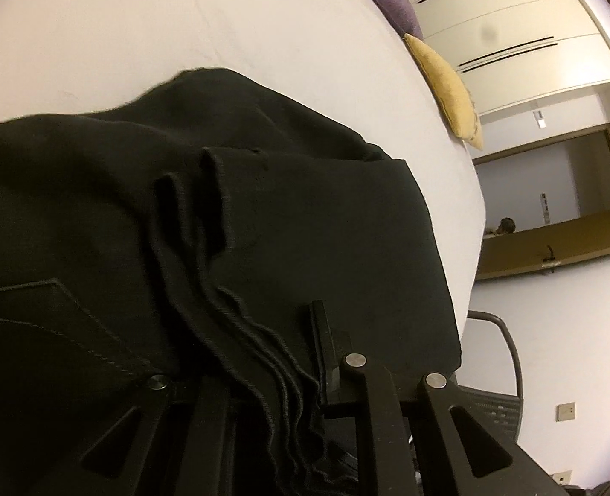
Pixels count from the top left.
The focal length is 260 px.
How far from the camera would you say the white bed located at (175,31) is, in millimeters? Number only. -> 150
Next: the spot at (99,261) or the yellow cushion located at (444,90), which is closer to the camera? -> spot at (99,261)
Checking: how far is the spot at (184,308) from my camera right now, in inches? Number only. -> 3.4
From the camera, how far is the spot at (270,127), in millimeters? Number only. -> 156
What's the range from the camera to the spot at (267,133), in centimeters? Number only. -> 15.4
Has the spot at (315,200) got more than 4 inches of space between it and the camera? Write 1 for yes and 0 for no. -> 1
